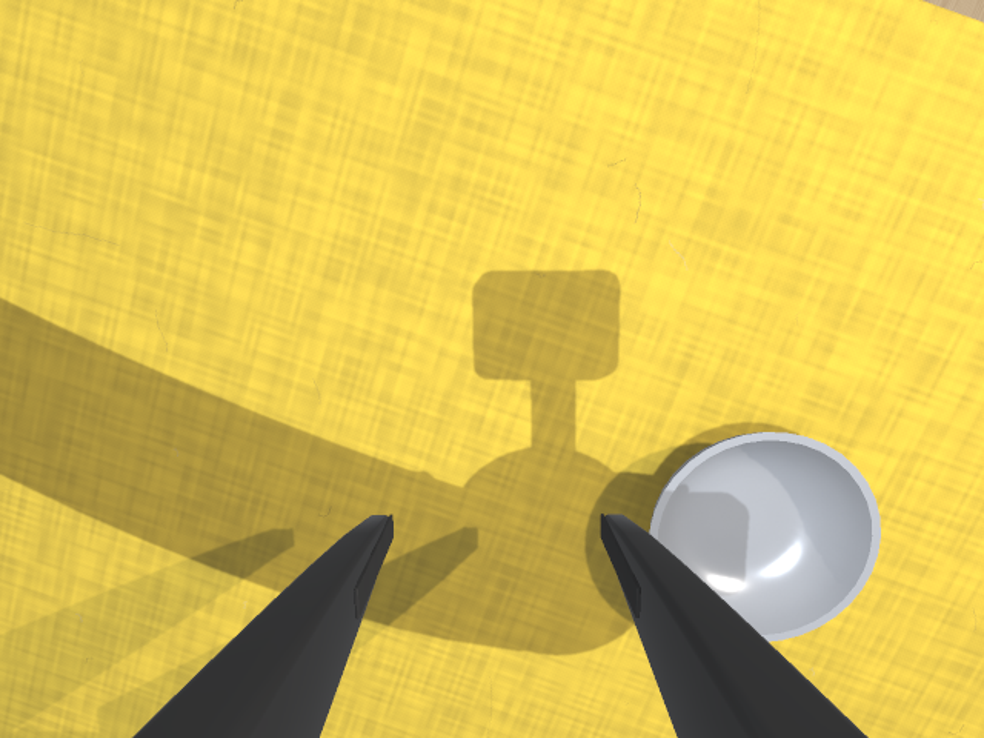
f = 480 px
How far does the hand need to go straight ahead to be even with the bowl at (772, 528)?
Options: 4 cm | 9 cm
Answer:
4 cm
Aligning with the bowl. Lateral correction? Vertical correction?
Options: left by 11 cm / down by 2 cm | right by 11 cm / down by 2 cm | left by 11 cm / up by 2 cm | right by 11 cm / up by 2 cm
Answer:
right by 11 cm / down by 2 cm
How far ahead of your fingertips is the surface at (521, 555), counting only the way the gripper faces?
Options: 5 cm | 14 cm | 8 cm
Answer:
5 cm
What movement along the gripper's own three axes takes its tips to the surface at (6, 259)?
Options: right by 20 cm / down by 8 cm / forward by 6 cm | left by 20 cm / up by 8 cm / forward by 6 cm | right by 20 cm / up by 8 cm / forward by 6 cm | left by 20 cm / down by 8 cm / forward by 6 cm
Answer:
left by 20 cm / up by 8 cm / forward by 6 cm
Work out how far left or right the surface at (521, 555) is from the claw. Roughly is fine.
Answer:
Right by 1 cm.
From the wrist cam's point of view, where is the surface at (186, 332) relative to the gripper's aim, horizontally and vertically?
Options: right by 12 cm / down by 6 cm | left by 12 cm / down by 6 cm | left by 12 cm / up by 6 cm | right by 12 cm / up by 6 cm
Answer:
left by 12 cm / up by 6 cm
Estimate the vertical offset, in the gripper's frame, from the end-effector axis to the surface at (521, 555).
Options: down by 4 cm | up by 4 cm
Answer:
down by 4 cm
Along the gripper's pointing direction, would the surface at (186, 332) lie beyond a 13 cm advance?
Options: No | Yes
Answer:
No
